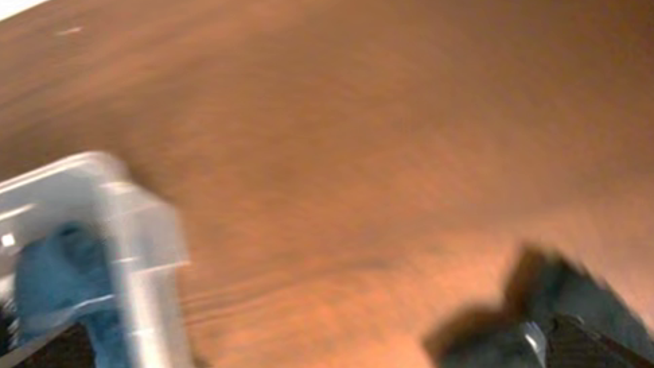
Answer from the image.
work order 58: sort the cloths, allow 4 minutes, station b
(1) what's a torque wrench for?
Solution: it's for tightening a bolt or nut to a set torque.
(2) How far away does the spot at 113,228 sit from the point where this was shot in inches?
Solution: 12
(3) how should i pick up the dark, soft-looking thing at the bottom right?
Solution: gently pinch a raised fold
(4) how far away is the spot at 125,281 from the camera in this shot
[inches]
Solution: 12
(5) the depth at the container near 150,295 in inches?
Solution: 12
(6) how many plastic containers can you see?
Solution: there's one plastic container in view.
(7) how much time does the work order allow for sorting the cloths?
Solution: it allows 4 minutes.
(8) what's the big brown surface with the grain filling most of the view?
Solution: it looks like a wooden tabletop.
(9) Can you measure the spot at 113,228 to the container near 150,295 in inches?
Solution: 2
